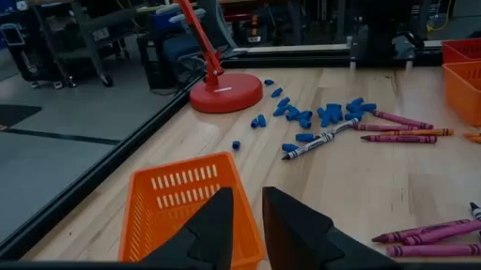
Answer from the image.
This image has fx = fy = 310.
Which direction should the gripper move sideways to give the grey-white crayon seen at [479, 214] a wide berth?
left
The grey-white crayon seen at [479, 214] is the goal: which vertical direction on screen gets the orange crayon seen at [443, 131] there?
down
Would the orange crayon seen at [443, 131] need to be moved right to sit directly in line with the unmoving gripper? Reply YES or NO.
NO
